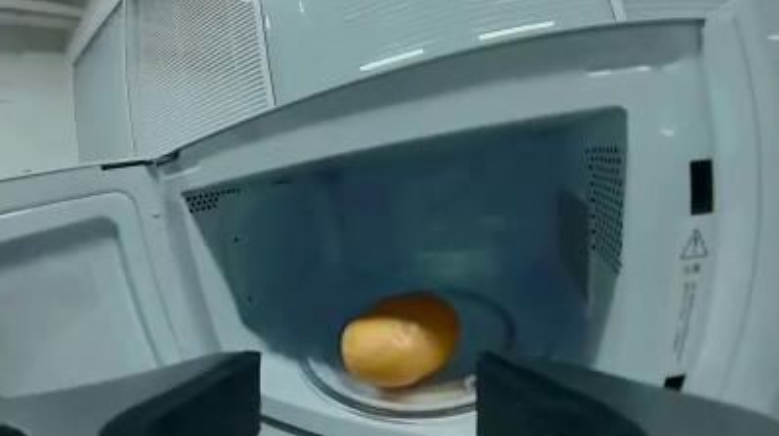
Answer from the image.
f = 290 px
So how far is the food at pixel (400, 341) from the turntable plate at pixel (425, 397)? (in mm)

About 50mm.

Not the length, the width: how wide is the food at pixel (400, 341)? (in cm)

About 8.6cm.

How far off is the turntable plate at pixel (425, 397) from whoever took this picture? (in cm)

About 18.6cm.

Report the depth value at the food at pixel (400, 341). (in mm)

About 184mm.

